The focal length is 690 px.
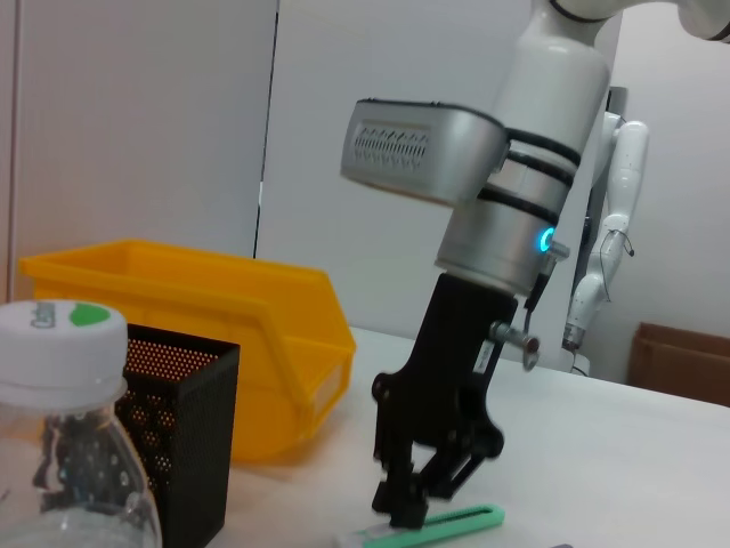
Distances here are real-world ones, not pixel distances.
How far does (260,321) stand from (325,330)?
0.440 feet

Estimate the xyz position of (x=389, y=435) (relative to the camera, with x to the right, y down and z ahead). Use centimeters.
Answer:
(1.8, 9.0, 39.5)

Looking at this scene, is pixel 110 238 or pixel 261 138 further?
pixel 261 138

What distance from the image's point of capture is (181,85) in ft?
2.265

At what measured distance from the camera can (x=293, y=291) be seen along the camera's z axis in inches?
22.47

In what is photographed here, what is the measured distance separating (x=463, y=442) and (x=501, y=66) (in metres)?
0.536

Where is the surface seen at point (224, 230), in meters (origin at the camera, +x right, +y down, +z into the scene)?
(-0.157, -0.056, 0.820)

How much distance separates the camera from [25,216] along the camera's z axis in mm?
531

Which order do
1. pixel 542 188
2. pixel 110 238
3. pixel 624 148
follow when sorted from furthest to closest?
1. pixel 624 148
2. pixel 110 238
3. pixel 542 188

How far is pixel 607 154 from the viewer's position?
7.472 feet

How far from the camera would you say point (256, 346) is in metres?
0.447

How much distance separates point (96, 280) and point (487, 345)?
0.863 feet

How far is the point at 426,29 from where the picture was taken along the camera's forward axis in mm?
804

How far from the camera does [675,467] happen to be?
1.866ft

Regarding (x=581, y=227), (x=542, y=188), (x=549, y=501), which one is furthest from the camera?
(x=581, y=227)

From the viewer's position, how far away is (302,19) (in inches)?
33.10

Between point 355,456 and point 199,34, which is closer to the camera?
point 355,456

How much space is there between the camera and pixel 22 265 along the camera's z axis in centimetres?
47.3

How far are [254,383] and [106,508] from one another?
0.954 feet

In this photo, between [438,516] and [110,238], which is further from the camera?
[110,238]

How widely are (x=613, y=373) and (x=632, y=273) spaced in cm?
40.2

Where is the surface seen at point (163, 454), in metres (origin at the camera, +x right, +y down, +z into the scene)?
(-0.090, 0.082, 0.324)

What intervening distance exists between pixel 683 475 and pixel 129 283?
17.57 inches
